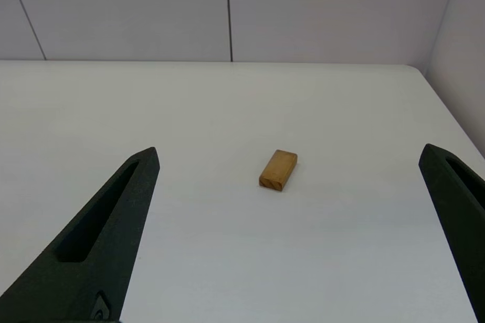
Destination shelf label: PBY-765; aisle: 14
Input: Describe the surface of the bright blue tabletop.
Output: The tabletop is white rather than bright blue, and it looks smooth.
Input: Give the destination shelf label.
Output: PBY-765
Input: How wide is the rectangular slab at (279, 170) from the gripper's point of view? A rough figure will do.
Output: 30 mm.
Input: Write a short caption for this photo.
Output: A small brown block rests on a pale tabletop, framed by two dark gripper fingers.
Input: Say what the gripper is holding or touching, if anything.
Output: Nothing
